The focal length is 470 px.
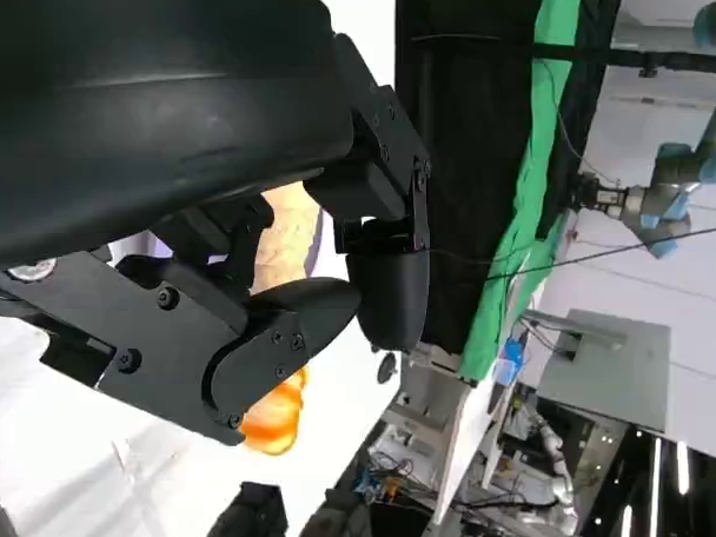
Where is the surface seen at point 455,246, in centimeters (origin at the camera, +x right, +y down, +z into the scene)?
(21.3, -4.8, 102.0)

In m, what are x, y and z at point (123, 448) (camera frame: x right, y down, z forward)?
(-0.175, 0.134, 0.342)

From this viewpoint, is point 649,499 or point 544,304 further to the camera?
point 649,499

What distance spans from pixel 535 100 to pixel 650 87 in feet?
4.175

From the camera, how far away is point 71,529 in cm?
31.6

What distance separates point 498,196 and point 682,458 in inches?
146.25

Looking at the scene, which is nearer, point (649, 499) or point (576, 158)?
point (576, 158)

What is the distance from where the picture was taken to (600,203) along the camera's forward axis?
52.60 inches

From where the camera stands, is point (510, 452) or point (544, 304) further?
point (510, 452)

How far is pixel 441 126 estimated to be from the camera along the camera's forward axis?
947 mm

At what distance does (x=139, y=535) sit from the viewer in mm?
374

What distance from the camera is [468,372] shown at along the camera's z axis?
108.7 centimetres

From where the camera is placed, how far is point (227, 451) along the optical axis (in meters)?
0.456

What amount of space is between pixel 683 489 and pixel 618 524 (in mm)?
606

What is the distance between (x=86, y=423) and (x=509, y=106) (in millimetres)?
846

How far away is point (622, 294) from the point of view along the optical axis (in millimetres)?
1965

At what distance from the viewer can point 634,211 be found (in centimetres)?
125.5

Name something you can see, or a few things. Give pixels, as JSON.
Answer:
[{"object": "towel", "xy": [286, 230]}]
